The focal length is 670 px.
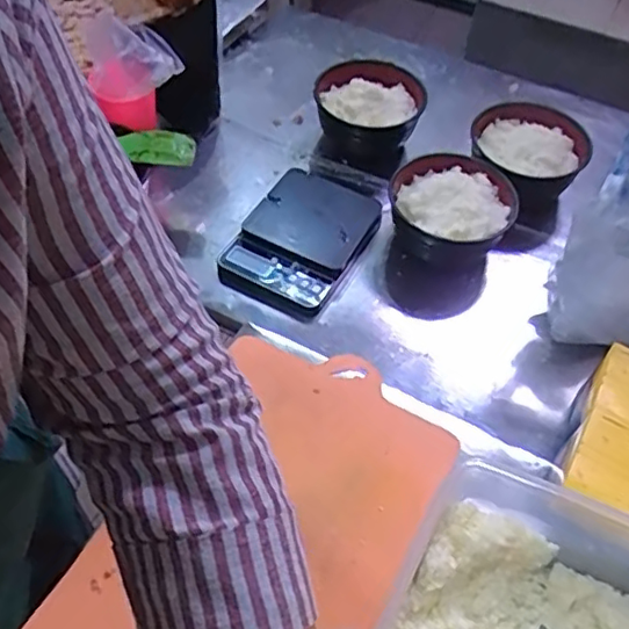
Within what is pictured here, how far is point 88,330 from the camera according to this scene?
0.956 ft

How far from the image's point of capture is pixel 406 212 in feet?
2.420

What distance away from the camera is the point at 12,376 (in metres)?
0.277

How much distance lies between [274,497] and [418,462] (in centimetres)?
28.6

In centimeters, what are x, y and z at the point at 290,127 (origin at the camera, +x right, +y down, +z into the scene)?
(-3.3, -25.6, 91.5)

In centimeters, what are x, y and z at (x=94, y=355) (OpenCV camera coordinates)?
(-9.8, 1.8, 29.8)

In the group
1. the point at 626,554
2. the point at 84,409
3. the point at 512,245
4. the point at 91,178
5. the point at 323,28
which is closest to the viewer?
the point at 91,178

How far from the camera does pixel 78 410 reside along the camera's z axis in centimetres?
31.7

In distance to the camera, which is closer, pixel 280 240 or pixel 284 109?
pixel 280 240

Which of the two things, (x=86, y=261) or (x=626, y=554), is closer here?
(x=86, y=261)

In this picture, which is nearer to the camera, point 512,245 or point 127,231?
point 127,231

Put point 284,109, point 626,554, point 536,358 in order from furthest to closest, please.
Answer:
point 284,109
point 536,358
point 626,554

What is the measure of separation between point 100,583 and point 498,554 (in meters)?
0.312

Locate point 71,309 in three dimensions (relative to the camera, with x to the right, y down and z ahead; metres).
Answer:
(-0.103, -0.002, 0.284)

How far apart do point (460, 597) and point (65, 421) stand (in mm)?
335

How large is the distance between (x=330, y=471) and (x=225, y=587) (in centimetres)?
30.0

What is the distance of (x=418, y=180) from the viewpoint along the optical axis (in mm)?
785

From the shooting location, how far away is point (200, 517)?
315 millimetres

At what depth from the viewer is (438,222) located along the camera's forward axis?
72.4 centimetres

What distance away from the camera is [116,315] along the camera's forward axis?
0.294 meters

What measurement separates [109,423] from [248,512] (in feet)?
0.259

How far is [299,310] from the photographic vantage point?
72.6cm

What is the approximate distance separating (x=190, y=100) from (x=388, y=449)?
0.527m
